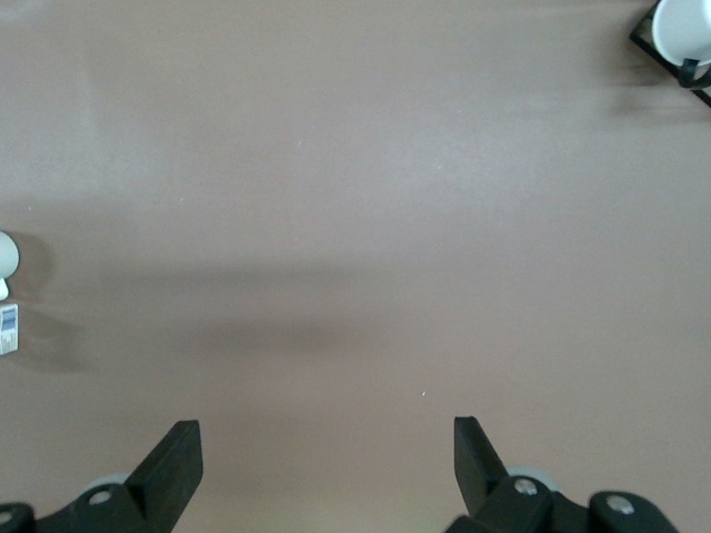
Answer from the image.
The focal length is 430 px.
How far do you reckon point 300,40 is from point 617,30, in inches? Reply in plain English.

Measured point to point, point 300,40 and point 617,30 are 16.0 in apart.

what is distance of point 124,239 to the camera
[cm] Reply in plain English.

The camera sees point 124,239 at a depth of 62.4 cm.

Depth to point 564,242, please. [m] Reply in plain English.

Point 564,242 lies at roughly 0.585 m from the camera.

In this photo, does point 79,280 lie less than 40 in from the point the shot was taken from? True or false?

true

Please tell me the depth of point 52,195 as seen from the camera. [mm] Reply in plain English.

The distance between the lens and point 52,195 is 621 mm.

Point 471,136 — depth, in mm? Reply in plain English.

Point 471,136 lies at roughly 573 mm from the camera.

